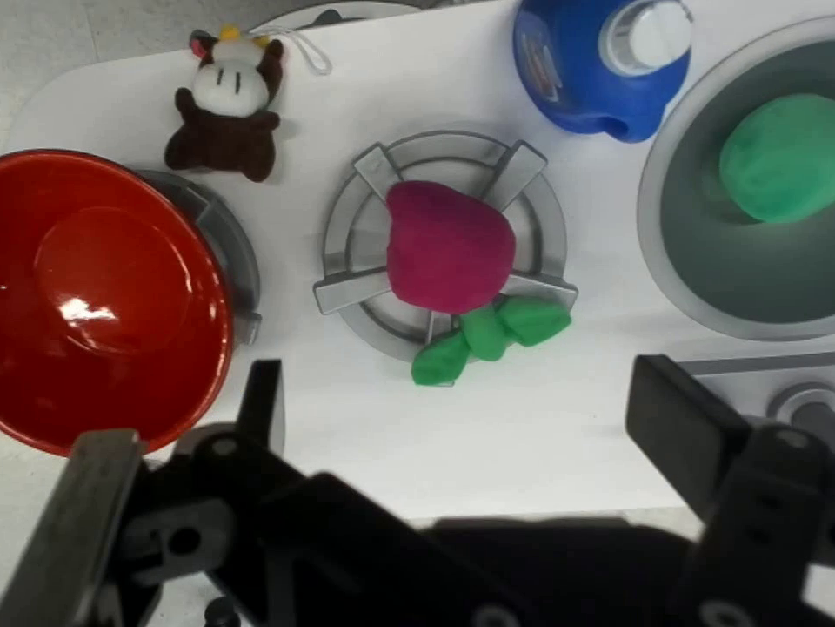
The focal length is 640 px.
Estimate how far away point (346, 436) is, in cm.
40.5
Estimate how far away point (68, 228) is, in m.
0.36
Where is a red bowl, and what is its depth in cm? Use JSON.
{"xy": [71, 301], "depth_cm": 37.8}
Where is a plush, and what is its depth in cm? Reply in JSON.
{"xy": [223, 140], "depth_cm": 34.2}
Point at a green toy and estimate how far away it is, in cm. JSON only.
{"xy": [794, 155], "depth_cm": 30.6}
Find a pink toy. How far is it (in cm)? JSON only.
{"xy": [450, 249], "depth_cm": 30.3}
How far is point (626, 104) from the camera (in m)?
0.26
